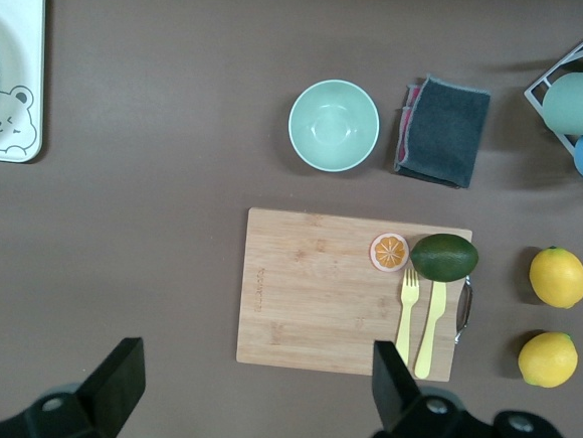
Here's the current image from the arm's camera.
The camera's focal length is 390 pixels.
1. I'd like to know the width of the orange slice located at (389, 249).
Something like 2.2 inches.
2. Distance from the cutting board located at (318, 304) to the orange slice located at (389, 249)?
It's about 5.3 inches.
